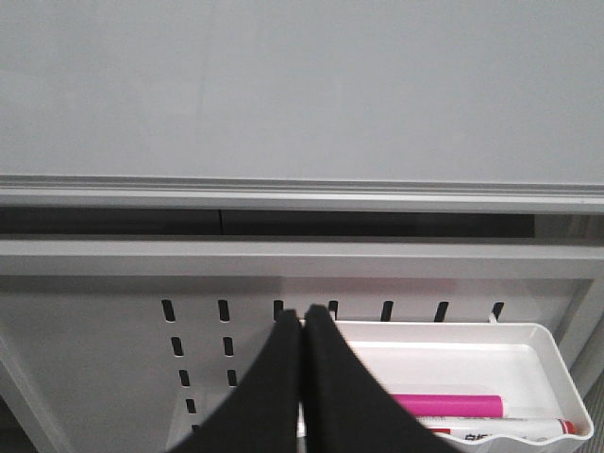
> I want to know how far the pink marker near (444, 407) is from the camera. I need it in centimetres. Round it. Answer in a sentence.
The pink marker near (444, 407) sits 30 cm from the camera.
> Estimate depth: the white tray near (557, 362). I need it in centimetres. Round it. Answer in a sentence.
Relative to the camera, the white tray near (557, 362) sits at a depth of 32 cm.
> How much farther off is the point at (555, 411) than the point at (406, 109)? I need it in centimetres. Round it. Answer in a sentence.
In this image, the point at (555, 411) is behind the point at (406, 109) by roughly 7 cm.
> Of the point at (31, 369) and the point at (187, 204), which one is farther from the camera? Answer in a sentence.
Checking the point at (187, 204) against the point at (31, 369), the farther from the camera turns out to be the point at (31, 369).
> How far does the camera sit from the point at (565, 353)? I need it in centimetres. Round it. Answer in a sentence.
The distance between the lens and the point at (565, 353) is 35 cm.
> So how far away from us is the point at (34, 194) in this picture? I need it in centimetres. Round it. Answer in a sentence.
Seen from the camera, the point at (34, 194) lies at a depth of 26 cm.
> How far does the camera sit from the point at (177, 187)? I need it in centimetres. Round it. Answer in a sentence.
In this image, the depth of the point at (177, 187) is roughly 26 cm.
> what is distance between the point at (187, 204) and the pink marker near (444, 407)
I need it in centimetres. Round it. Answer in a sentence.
The direct distance between the point at (187, 204) and the pink marker near (444, 407) works out to 21 cm.
